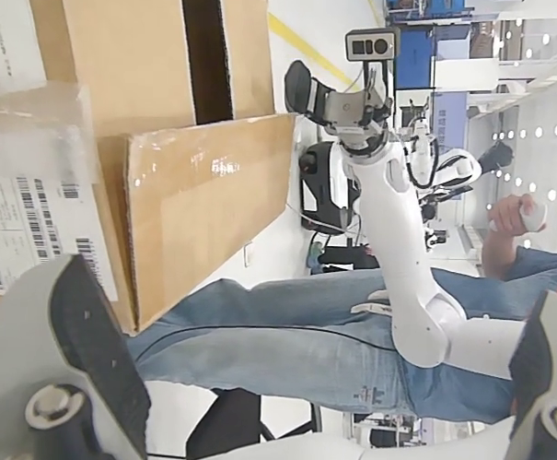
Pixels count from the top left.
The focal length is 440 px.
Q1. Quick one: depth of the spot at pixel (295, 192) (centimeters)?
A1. approx. 330.6 cm

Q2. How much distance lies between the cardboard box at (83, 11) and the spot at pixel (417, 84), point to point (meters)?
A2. approx. 6.486 m

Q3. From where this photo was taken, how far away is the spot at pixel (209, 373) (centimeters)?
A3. approx. 109.2 cm

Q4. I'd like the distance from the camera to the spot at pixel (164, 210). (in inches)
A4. approx. 11.3 in

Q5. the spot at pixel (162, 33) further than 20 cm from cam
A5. yes

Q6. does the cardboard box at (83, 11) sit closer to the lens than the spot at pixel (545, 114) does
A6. yes

